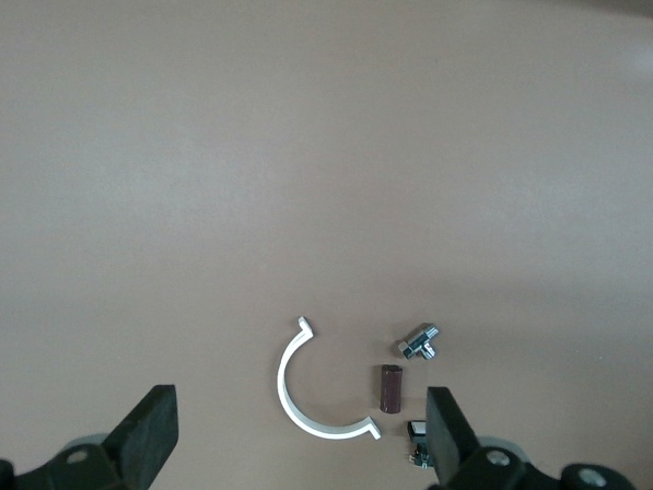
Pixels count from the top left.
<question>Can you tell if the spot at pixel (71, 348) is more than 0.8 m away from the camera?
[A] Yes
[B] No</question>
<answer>[B] No</answer>
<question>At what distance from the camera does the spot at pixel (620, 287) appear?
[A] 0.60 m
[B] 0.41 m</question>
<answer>[A] 0.60 m</answer>
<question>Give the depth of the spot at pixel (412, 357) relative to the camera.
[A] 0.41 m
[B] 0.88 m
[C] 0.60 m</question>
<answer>[C] 0.60 m</answer>
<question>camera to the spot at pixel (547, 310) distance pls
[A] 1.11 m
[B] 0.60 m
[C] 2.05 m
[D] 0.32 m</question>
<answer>[B] 0.60 m</answer>
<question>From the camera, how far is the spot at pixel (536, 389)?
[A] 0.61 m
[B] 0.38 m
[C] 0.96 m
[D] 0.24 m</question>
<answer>[A] 0.61 m</answer>
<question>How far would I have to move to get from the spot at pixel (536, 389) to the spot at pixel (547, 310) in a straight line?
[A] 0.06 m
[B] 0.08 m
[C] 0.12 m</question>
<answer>[C] 0.12 m</answer>
